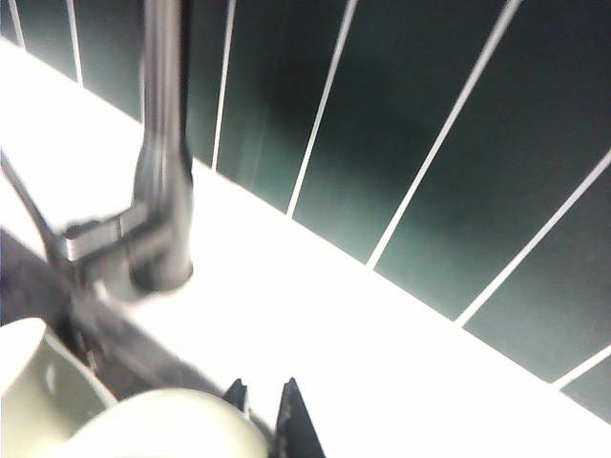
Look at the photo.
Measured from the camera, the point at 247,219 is 37.0 cm away.
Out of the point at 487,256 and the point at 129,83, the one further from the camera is the point at 129,83.
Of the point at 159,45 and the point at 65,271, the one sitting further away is the point at 65,271.
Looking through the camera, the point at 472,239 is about 27.5 cm away.
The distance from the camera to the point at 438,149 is 25.6 cm.
